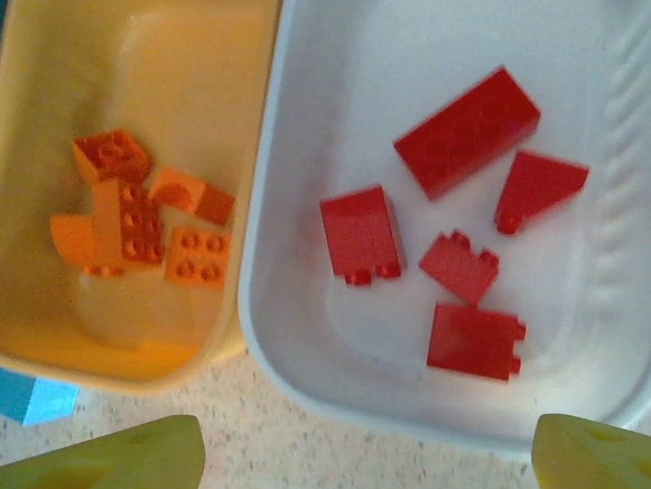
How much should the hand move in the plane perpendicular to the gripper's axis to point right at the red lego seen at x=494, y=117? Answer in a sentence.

It needs 6.1 cm right and 4.7 cm up.

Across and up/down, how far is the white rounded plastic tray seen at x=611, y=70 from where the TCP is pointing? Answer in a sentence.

Move 12.1 cm right and 6.7 cm up.

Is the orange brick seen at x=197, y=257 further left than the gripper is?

Yes

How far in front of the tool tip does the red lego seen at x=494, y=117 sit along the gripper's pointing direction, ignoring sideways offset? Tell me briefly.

Roughly 14.8 cm.

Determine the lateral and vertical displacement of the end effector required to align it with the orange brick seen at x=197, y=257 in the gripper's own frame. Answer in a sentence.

Go 9.1 cm left and 2.5 cm down.

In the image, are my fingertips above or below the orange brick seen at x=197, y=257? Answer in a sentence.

The fingertips appear below the orange brick seen at x=197, y=257 in the image.

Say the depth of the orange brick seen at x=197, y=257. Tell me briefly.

Close to 23.9 cm.

